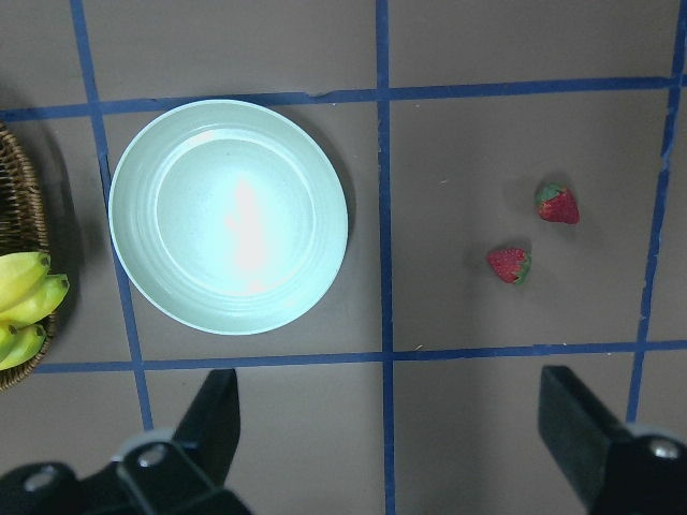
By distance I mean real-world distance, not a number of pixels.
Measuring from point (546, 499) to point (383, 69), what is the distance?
18.03 inches

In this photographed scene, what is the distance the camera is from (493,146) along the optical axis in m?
0.42

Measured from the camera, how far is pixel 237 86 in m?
0.41

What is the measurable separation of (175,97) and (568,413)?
0.39m

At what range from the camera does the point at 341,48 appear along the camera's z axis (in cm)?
40.2

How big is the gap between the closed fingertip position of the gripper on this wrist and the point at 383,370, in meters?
0.33

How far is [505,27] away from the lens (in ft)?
1.30

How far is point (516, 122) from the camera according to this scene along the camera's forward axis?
1.370 ft

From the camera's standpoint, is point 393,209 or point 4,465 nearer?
point 393,209

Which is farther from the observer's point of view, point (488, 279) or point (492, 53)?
point (488, 279)

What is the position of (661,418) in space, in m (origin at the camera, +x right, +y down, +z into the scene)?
(0.307, 0.162, 0.495)

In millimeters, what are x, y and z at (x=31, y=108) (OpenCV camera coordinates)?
(-266, -122, 415)

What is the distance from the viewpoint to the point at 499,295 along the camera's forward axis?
460 mm

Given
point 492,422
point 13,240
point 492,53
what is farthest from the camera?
point 492,422

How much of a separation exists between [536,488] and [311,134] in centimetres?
42.2

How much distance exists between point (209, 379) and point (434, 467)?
0.44 metres

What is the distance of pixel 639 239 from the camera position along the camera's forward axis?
44.5 cm

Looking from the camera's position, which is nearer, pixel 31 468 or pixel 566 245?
pixel 31 468

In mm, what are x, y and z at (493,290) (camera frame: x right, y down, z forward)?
(129, 31, 459)

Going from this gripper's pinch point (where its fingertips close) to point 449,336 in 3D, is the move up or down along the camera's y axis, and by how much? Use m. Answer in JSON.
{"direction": "down", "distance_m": 0.037}

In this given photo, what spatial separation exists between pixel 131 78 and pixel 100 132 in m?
0.05

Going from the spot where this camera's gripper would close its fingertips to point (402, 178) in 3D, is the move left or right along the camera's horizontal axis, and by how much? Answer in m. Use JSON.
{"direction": "right", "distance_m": 0.031}

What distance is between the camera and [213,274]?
0.45 meters

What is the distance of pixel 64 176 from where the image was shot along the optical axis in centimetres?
43.0

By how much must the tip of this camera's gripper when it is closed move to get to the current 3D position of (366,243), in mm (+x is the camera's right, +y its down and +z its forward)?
(1, -50, 287)

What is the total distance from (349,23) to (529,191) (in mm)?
205

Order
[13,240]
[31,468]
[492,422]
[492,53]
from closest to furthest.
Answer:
[31,468] → [492,53] → [13,240] → [492,422]
